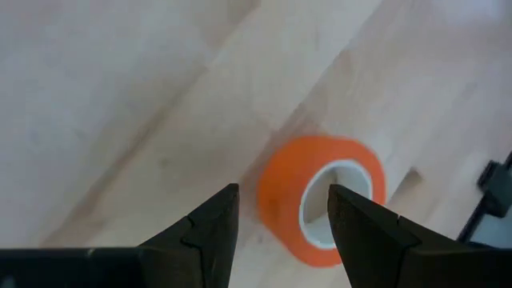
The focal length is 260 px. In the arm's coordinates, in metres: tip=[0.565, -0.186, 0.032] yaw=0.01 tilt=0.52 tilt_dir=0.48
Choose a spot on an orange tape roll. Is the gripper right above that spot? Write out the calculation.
Orange tape roll: at (314, 156)
Spot straight below the gripper: (273, 187)
Error right in the picture ≈ 0.016 m
Error up in the picture ≈ 0.015 m
Picture right, in the arm's axes = (cos(yaw), sin(yaw)) = (cos(0.01), sin(0.01)) = (1.000, 0.010)
Picture up, in the arm's axes = (-sin(yaw), cos(yaw)) = (-0.010, 1.000)
Move = error right × picture right + error up × picture up = 0.016 × (1.000, 0.010) + 0.015 × (-0.010, 1.000) = (0.016, 0.015) m
Target = tip + move = (0.565, -0.186) + (0.016, 0.015) = (0.581, -0.171) m
Distance to move = √(0.016² + 0.015²) = 0.022 m
Lined up (within 0.02 m)? 0.022 ≥ 0.02, so no
